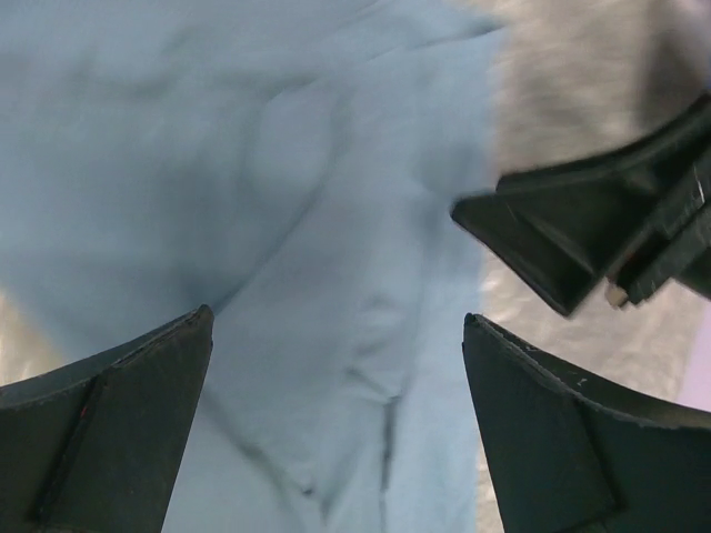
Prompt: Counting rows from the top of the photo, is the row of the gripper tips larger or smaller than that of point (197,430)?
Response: smaller

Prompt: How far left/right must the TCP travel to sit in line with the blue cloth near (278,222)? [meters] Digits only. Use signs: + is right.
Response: -0.038

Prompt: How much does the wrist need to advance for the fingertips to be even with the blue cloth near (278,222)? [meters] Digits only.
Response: 0.095

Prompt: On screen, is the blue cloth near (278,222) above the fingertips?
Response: yes

